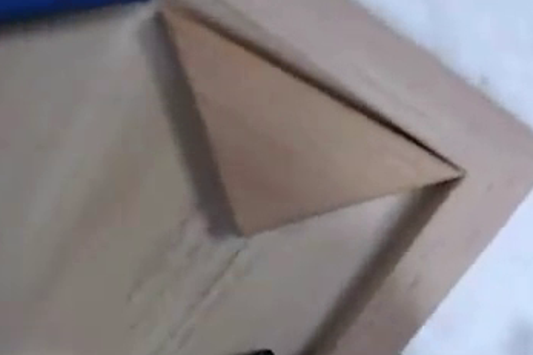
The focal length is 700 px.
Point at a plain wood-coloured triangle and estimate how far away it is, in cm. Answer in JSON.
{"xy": [294, 140], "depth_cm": 10.2}
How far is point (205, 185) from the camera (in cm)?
11.2
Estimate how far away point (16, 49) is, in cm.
10.6
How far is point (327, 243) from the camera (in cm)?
11.3
